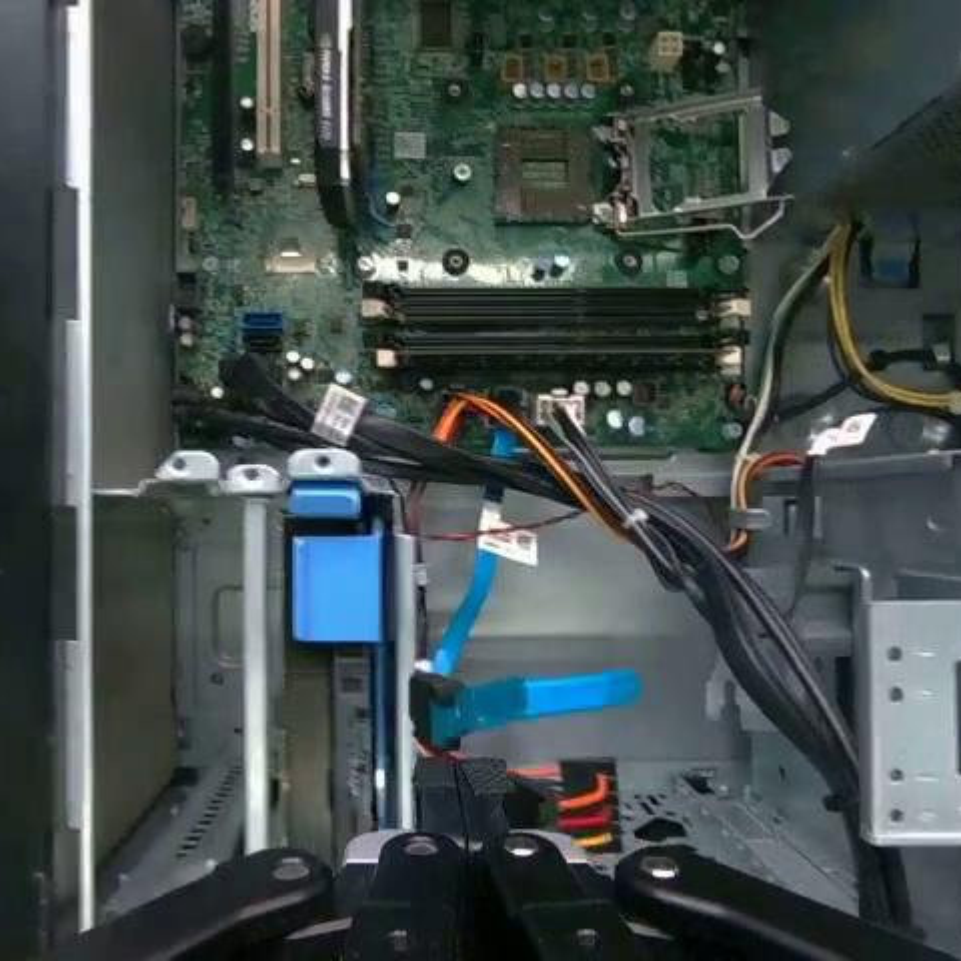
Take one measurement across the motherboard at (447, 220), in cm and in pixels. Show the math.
Real size ≈ 24.2 cm
Endpoints: (179, 215), (749, 226)
Size in pixels = √((749 − 179)² + (226 − 215)²) = 570 px
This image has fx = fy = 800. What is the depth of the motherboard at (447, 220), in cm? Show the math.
Depth = focal length × real size / size in pixels = 800 × 24.2 / 570 = 34.0 cm
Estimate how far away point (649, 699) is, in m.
0.359
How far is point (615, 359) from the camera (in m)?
0.334
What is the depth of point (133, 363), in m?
0.285
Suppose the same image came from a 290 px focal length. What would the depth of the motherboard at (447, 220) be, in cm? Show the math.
Depth = focal length × real size / size in pixels = 290 × 24.2 / 570 = 12.3 cm
